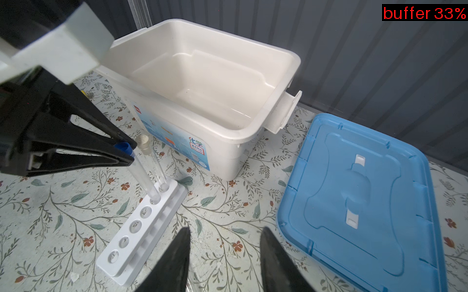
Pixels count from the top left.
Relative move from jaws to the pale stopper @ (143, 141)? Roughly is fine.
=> 9 centimeters to the left, 0 centimeters up and 11 centimeters forward to get there.
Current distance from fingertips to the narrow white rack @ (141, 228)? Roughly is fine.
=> 21 centimeters, roughly.
